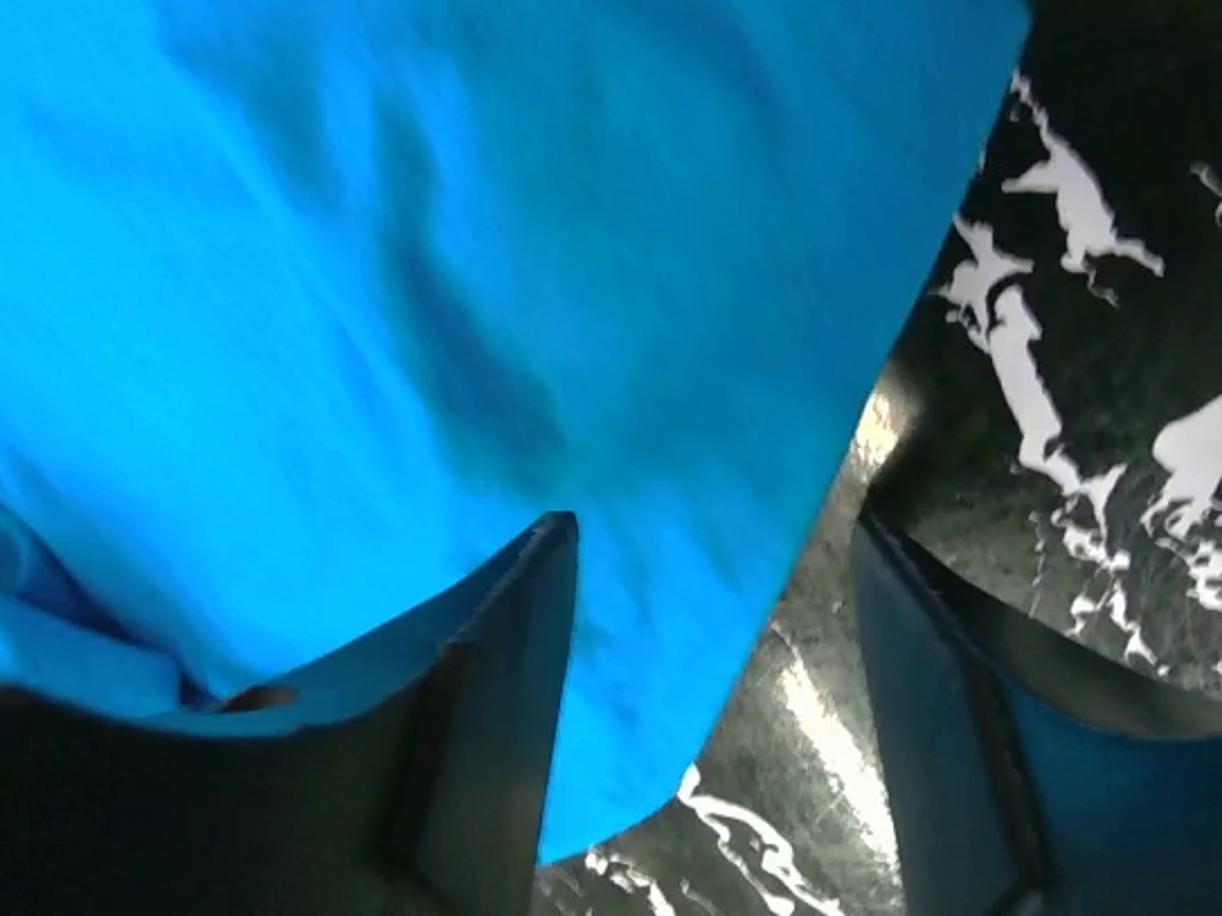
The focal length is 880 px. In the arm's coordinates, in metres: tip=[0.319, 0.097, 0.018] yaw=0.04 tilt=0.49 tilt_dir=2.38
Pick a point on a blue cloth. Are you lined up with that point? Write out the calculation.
Blue cloth: pixel (439, 208)
Going straight down, the gripper lands at: (718, 526)
Error right in the picture ≈ -0.038 m
Error up in the picture ≈ 0.055 m
Picture right, in the arm's axes = (cos(yaw), sin(yaw)) = (cos(0.04), sin(0.04)) = (0.999, 0.040)
Picture up, in the arm's axes = (-sin(yaw), cos(yaw)) = (-0.040, 0.999)
Move = error right · picture right + error up · picture up = -0.038 · (0.999, 0.040) + 0.055 · (-0.040, 0.999) = (-0.040, 0.053) m
Target = tip + move = (0.319, 0.097) + (-0.040, 0.053) = (0.279, 0.150) m
Length of the move = √((-0.040)² + 0.053²) = 0.066 m
Lined up (within 0.02 m)? 0.066 ≥ 0.02, so no
